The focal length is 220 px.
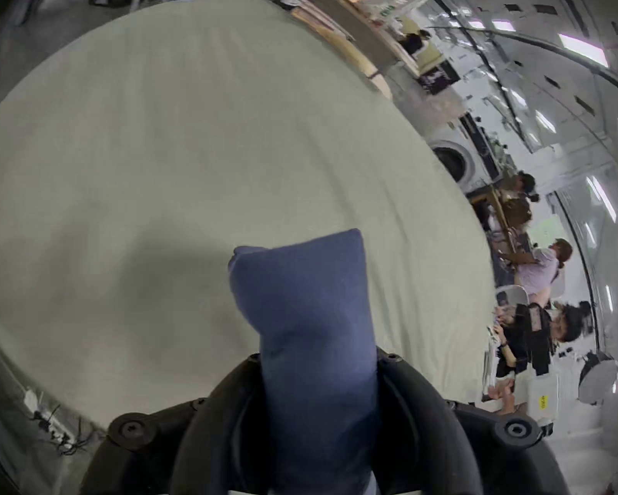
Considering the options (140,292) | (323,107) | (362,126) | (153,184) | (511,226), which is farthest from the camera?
(511,226)

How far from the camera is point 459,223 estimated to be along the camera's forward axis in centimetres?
79.0

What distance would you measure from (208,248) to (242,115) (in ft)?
0.663

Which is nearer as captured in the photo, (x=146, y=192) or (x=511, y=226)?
(x=146, y=192)

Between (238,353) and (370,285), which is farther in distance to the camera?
(370,285)

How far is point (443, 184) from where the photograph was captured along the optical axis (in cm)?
81.1

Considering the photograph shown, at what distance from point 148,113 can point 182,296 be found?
0.225 m

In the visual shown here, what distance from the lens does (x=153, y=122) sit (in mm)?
193

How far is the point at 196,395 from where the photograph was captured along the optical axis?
161mm

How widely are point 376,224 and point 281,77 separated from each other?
0.350 m

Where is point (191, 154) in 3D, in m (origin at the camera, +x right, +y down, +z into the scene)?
(-0.138, -0.108, 0.219)

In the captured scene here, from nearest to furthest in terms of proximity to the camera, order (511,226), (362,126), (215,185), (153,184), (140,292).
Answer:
1. (140,292)
2. (153,184)
3. (215,185)
4. (362,126)
5. (511,226)

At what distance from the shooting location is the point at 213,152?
0.774 feet

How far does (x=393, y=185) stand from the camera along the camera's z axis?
482mm

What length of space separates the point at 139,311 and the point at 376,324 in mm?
318

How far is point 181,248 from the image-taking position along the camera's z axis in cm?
19.2

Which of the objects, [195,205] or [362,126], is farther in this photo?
[362,126]

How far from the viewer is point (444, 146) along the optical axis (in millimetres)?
1136

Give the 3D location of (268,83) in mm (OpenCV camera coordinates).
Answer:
(-77, -300, 326)

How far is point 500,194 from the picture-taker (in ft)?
4.811

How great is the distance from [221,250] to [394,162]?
50.9cm

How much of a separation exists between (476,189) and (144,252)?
184.7 cm

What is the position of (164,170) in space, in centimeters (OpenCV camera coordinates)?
(-15.6, -8.2, 19.5)
